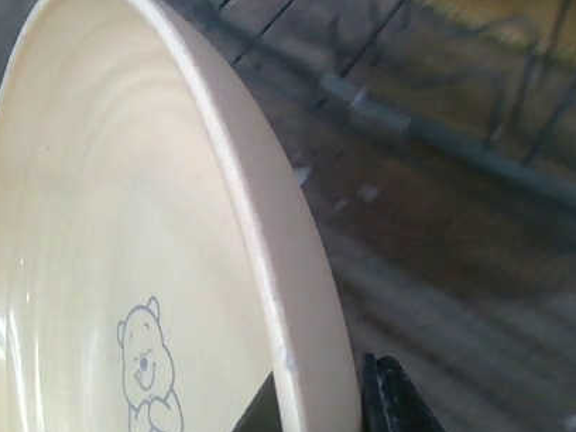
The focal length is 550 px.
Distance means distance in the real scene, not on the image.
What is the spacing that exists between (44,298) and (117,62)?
9.1 cm

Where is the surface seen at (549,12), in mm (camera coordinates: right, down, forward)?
(117, -91, 234)

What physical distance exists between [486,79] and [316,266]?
259 millimetres

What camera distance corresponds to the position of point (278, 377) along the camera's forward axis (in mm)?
66

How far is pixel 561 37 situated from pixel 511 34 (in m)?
0.03

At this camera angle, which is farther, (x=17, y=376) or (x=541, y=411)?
(x=541, y=411)

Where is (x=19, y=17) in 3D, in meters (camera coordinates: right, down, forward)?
(-0.199, -0.147, 0.414)

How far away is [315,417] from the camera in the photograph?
0.07 metres

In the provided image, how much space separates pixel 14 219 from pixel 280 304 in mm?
159

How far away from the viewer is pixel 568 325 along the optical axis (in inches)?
9.46

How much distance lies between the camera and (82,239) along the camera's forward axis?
0.584 feet

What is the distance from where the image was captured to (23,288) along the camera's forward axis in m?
0.20

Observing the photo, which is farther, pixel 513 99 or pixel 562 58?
pixel 513 99

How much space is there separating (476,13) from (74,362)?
0.796 feet

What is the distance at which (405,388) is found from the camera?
7.9 centimetres

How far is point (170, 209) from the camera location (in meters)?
0.14

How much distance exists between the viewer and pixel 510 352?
0.794 ft

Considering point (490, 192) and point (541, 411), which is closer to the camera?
point (541, 411)

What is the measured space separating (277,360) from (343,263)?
0.703ft

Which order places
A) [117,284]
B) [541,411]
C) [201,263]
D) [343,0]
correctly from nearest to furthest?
[201,263], [117,284], [541,411], [343,0]

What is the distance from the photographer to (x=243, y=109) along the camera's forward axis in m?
0.09

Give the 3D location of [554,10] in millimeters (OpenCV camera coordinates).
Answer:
(117, -91, 230)

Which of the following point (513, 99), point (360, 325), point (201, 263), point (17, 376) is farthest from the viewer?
point (513, 99)
